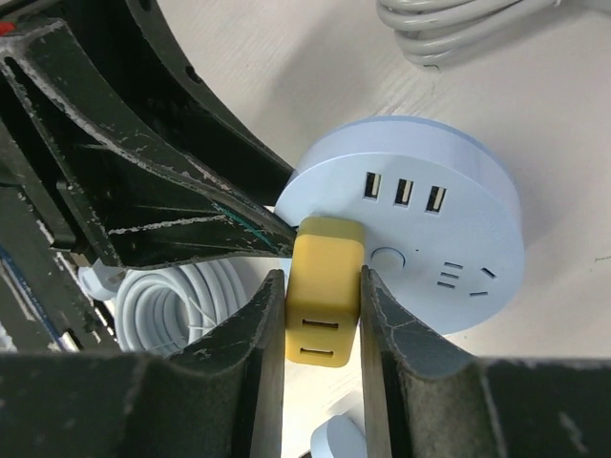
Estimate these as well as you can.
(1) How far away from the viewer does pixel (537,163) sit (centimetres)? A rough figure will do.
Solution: 20 cm.
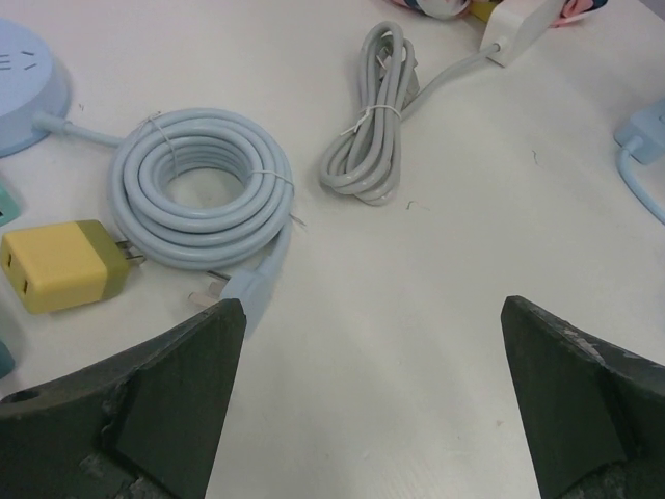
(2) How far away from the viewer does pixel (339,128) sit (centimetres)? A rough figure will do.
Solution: 36 cm.
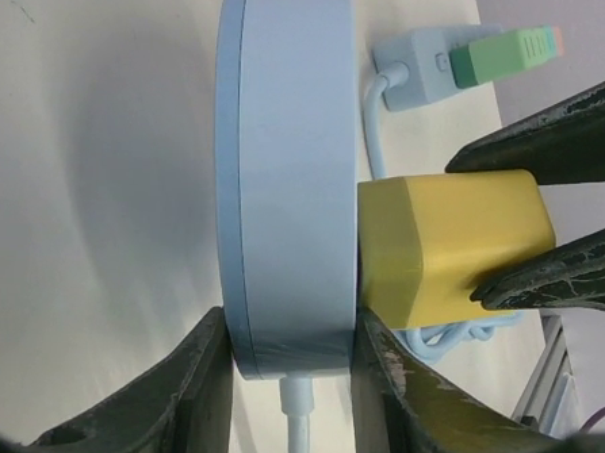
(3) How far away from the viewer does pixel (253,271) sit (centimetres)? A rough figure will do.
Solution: 12 cm.
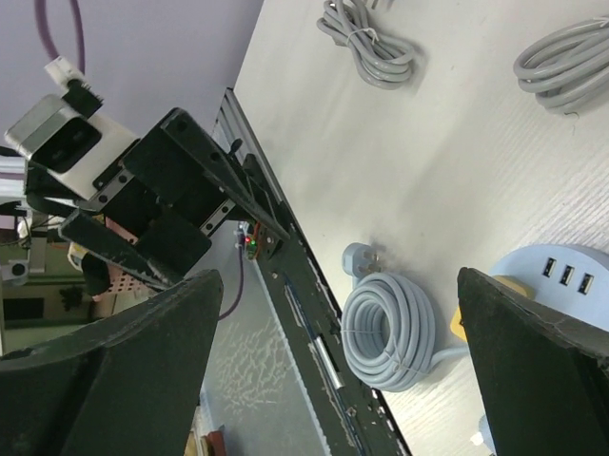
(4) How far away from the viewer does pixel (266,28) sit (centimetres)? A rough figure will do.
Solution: 71 cm.
